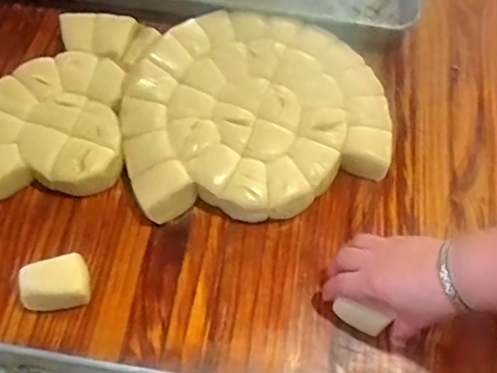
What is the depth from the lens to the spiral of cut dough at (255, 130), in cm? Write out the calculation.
Edge pixels: (119, 117), (391, 117)
Actual size parallel to the image plane: about 32.3 cm
Apparent size = 391 - 119 = 272 px
Focal length: about 560 px
Distance from the camera = focal length * actual size / apparent size = 560 * 32.3 / 272 = 66.5 cm
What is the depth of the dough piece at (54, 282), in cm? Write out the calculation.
Edge pixels: (18, 282), (90, 282)
Actual size parallel to the image plane: about 7.3 cm
Apparent size = 90 - 18 = 72 px
Distance from the camera = focal length * actual size / apparent size = 560 * 7.3 / 72 = 56.8 cm
